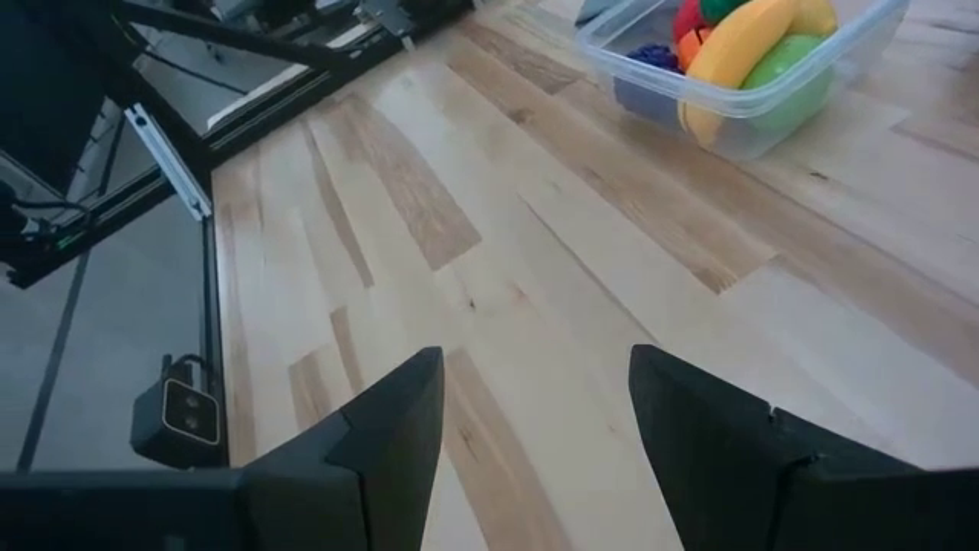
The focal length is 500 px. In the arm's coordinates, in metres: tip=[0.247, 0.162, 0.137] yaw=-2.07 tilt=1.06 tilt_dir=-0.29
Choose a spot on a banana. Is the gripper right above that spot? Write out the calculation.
Banana: pixel (750, 31)
Going straight down, the gripper lands at: (632, 521)
Error right in the picture ~ 0.122 m
Error up in the picture ~ 0.254 m
Picture right, in the arm's axes = (cos(yaw), sin(yaw)) = (cos(-2.07), sin(-2.07)) = (-0.479, -0.878)
Picture up, in the arm's axes = (-sin(yaw), cos(yaw)) = (0.878, -0.479)
Move = error right * picture right + error up * picture up = 0.122 * (-0.479, -0.878) + 0.254 * (0.878, -0.479) = (0.165, -0.229) m
Goal = tip + move = (0.247, 0.162) + (0.165, -0.229) = (0.412, -0.067) m
Distance to move = sqrt(0.165**2 + (-0.229)**2) = 0.282 m
Lined up (within 0.02 m)? 0.282 >= 0.02, so no
